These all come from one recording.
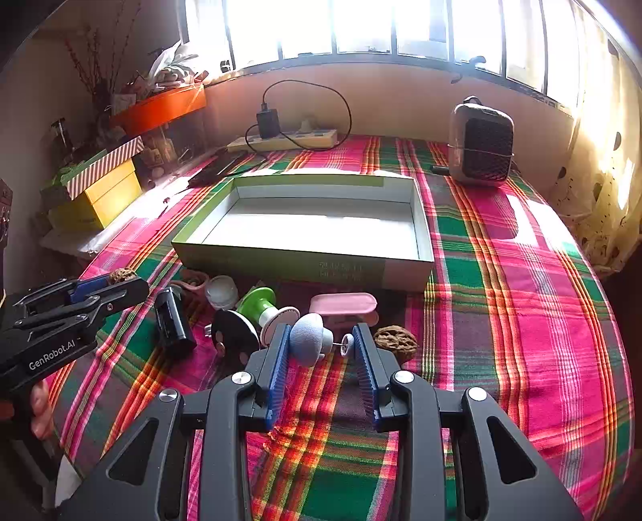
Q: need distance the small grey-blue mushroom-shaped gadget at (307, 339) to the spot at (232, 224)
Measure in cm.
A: Approximately 22.8 cm
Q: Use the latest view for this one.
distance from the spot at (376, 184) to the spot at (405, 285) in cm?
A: Approximately 15.0 cm
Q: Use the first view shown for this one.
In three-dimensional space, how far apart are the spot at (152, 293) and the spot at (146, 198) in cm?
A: Approximately 33.7 cm
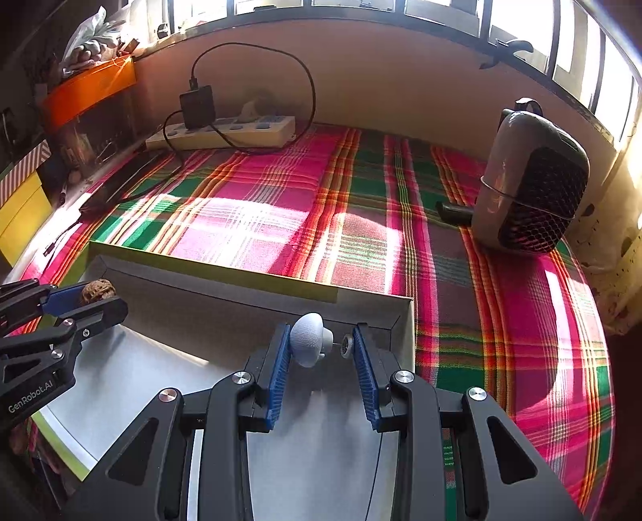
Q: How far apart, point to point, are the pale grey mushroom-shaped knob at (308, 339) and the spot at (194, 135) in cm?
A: Approximately 34.8 cm
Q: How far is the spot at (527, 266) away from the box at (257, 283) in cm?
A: Approximately 25.0 cm
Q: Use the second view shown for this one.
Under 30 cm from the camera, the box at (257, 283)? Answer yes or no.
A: Yes
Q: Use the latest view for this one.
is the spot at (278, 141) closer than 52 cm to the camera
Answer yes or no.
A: Yes
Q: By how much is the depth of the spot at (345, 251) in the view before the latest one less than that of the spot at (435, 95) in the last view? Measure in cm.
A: 4.5 cm
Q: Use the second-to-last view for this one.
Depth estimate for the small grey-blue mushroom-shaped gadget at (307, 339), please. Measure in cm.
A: Approximately 10.3 cm
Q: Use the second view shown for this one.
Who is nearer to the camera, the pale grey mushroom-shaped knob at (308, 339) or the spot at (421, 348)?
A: The pale grey mushroom-shaped knob at (308, 339)
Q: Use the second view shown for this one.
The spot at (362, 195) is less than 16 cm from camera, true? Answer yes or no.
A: No
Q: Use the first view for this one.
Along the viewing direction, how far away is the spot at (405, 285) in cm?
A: Approximately 19.0 cm
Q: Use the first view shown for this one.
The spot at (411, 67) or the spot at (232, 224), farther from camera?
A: The spot at (411, 67)
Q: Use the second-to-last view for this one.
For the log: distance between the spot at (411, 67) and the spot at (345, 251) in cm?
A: Approximately 50.0 cm
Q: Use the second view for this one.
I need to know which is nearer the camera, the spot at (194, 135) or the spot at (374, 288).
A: The spot at (374, 288)
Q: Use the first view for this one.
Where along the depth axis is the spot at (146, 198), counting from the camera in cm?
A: Approximately 42.5 cm
